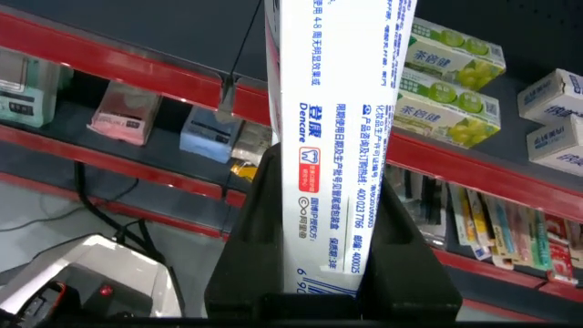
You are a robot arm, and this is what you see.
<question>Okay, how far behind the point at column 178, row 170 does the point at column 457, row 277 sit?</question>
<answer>about 39.6 cm</answer>
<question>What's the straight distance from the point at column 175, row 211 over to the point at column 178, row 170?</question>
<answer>about 42.0 cm</answer>
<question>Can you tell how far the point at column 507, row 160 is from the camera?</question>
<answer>about 34.6 cm</answer>
